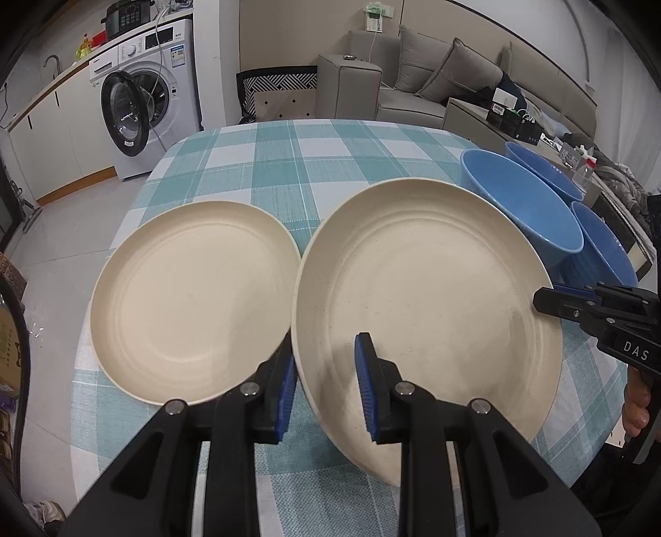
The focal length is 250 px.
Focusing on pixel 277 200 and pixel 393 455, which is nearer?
pixel 393 455

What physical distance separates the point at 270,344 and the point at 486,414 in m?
0.147

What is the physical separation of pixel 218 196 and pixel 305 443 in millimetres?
284

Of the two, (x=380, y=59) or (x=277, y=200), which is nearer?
(x=277, y=200)

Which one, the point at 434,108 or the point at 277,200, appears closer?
the point at 277,200

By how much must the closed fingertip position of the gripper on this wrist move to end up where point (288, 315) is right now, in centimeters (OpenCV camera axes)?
(-3.0, -0.4, 5.4)

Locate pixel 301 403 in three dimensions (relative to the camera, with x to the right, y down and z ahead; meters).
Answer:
(-0.019, 0.088, 0.156)

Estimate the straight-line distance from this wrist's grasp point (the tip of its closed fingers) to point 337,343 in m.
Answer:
0.006

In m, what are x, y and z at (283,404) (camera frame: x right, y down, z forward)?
(-0.015, 0.044, 0.077)

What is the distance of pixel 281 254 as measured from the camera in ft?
0.696

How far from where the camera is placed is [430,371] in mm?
136

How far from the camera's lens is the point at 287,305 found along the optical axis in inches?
7.48

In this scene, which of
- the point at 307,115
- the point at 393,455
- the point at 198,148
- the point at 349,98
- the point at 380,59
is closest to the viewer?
the point at 393,455

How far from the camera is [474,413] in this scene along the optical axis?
0.062 m

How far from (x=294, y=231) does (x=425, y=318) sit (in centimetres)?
15.8

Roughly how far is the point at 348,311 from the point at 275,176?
24.7cm

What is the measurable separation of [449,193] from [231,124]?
4.780 feet

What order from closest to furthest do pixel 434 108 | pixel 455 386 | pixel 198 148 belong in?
pixel 455 386 → pixel 198 148 → pixel 434 108

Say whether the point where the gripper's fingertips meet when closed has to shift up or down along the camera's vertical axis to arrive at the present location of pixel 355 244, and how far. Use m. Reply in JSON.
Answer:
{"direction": "up", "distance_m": 0.053}

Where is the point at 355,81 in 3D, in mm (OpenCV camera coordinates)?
(109, -779, 800)

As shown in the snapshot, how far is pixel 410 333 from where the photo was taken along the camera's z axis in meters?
0.144

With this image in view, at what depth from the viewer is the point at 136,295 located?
0.185m

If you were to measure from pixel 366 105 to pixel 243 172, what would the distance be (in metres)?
0.868

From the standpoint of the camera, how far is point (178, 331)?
0.580 feet

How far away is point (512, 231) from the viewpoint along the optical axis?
0.164 m

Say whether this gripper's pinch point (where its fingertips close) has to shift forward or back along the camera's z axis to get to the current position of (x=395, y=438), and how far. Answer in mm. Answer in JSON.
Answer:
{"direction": "back", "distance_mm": 65}

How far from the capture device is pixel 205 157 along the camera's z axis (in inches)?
13.91
